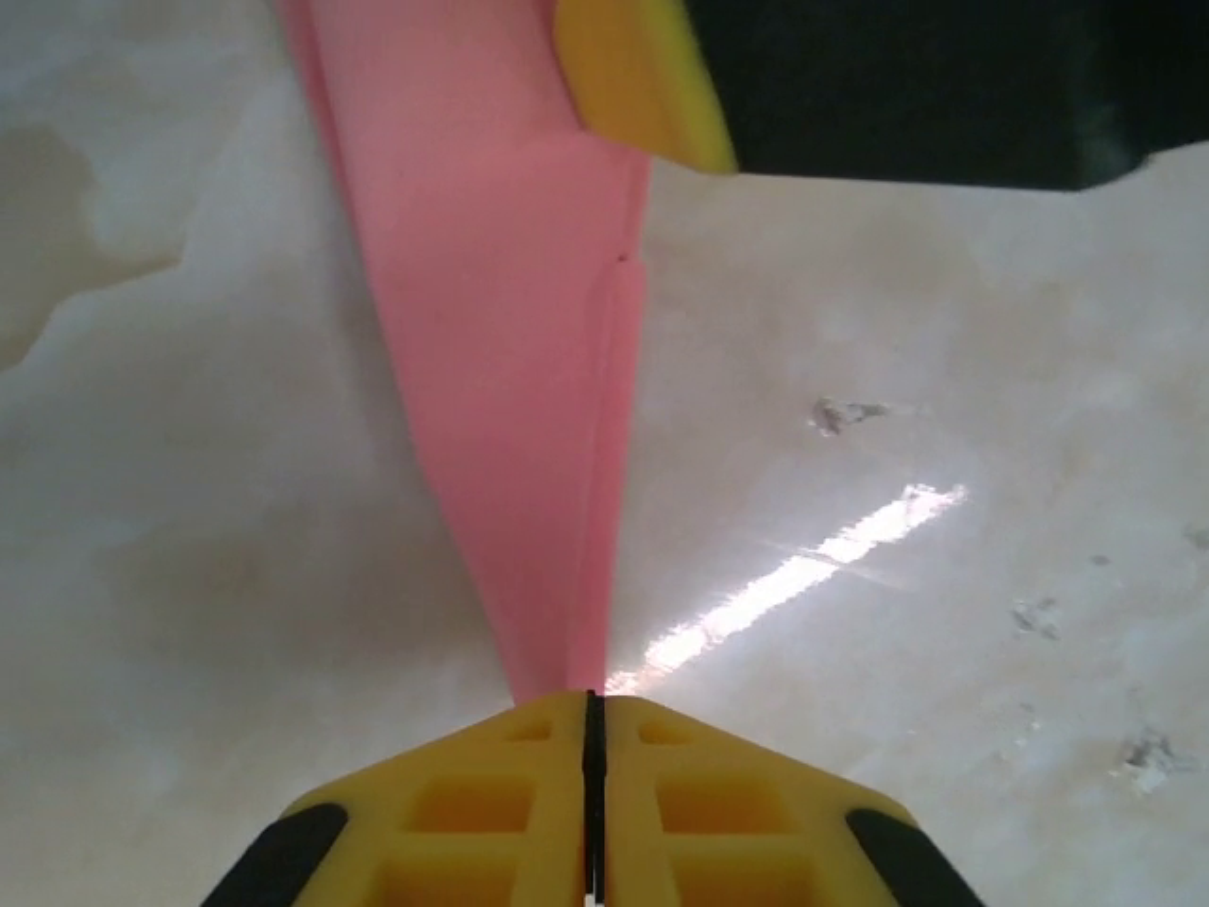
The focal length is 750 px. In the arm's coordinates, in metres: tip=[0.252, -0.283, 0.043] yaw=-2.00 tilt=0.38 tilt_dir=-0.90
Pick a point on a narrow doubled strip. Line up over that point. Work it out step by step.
Narrow doubled strip: pixel (501, 341)
Where the gripper would land: (565, 646)
Error right in the picture ~ -0.011 m
Error up in the picture ~ 0.050 m
Picture right, in the arm's axes = (cos(yaw), sin(yaw)) = (cos(-2.00), sin(-2.00)) = (-0.416, -0.909)
Picture up, in the arm's axes = (-sin(yaw), cos(yaw)) = (0.909, -0.416)
Move = error right * picture right + error up * picture up = -0.011 * (-0.416, -0.909) + 0.050 * (0.909, -0.416) = (0.050, -0.011) m
Target = tip + move = (0.252, -0.283) + (0.050, -0.011) = (0.302, -0.294) m
Length of the move = sqrt(0.050**2 + (-0.011)**2) = 0.051 m
Lined up before the move (within 0.02 m)? 0.051 >= 0.02, so no
